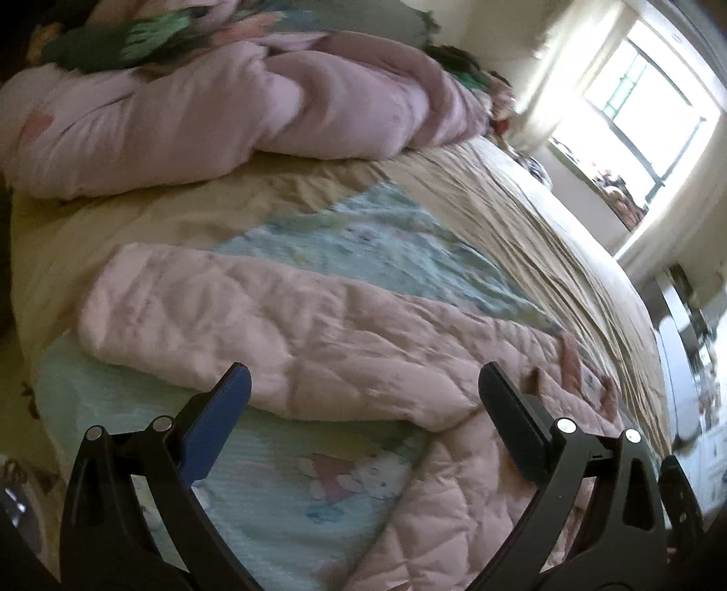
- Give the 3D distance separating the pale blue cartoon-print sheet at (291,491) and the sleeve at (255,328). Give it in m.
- approximately 0.152 meters
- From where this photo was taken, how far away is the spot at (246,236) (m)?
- approximately 0.342 meters
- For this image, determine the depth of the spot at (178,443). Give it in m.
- approximately 0.057 meters
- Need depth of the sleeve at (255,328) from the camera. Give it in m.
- approximately 0.241 meters
